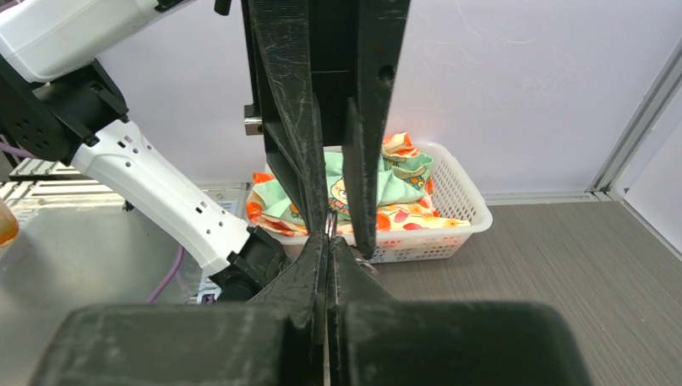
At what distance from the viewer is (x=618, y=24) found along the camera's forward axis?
62.9cm

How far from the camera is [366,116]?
15.6cm

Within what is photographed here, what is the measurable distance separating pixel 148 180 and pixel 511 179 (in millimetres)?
734

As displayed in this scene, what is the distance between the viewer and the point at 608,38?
643 millimetres

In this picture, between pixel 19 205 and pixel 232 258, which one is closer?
pixel 232 258

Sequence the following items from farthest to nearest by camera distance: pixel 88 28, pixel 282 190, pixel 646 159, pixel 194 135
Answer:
1. pixel 646 159
2. pixel 194 135
3. pixel 282 190
4. pixel 88 28

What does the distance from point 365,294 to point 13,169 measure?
0.99 metres

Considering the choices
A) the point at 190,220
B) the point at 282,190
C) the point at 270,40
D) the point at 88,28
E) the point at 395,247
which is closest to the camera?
the point at 270,40

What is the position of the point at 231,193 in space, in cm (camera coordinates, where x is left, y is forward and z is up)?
(22.2, 73.4, -0.2)

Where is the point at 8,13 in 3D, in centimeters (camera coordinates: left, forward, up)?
(26.4, 28.6, 14.2)

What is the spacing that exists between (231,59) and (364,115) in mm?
519

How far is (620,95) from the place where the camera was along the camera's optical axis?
71.6cm

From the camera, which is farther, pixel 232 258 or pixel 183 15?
pixel 183 15

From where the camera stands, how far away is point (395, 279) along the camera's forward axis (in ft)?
1.94

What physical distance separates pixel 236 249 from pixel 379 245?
22.3 cm

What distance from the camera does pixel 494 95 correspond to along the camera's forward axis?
2.261 feet

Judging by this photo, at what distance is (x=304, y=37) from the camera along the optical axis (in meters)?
0.14

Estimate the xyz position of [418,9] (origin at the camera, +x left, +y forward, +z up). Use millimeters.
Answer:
(-123, 583, 290)

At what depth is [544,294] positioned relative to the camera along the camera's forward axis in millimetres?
581

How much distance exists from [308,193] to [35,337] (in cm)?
55.5

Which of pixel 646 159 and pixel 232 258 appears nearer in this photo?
pixel 232 258

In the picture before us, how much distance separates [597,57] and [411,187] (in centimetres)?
40.5

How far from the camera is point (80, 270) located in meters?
0.57
